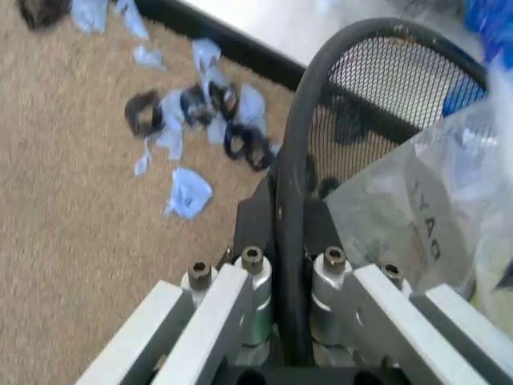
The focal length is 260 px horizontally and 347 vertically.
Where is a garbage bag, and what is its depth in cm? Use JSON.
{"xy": [191, 192], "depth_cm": 38.6}
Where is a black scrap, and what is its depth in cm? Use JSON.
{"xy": [143, 100], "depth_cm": 39.2}
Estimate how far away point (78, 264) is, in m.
0.325
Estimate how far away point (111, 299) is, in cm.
33.0
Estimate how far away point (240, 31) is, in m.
0.414
